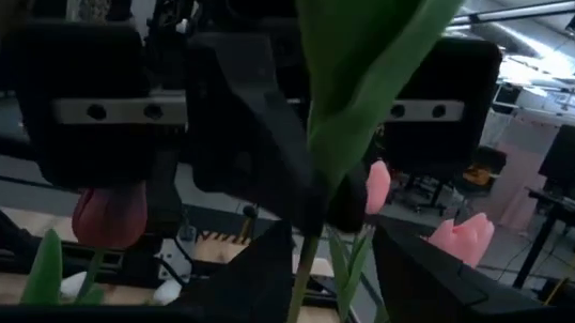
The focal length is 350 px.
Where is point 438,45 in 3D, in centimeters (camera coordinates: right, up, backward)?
(6.3, 4.9, -14.4)

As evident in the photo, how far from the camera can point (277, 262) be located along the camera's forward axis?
0.076 meters

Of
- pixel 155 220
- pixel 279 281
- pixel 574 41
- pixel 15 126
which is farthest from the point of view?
pixel 574 41

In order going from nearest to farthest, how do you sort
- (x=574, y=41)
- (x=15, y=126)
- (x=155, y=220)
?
(x=155, y=220), (x=15, y=126), (x=574, y=41)

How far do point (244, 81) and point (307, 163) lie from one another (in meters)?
0.042

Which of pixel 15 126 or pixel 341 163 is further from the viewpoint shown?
pixel 15 126

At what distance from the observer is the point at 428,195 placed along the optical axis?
15.240 ft

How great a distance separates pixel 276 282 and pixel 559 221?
3.207 metres

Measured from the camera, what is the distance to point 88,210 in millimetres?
159

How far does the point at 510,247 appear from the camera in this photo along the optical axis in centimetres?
375.6

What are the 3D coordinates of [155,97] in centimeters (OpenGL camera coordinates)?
(-5.2, 2.5, -14.0)

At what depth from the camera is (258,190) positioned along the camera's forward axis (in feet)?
0.362

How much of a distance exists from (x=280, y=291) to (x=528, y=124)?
17.495 ft

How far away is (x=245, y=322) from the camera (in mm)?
53

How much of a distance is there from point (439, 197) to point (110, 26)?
5.024 metres

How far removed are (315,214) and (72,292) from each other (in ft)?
1.722

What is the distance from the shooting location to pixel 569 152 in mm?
2328

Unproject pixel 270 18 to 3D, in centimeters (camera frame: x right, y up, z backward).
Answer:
(-0.7, 6.1, -15.2)

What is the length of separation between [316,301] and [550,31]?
210.41 inches

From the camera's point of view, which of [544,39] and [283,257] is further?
[544,39]

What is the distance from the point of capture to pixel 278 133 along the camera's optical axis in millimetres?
96

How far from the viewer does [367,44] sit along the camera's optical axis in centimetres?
7.7

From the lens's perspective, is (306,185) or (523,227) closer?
(306,185)
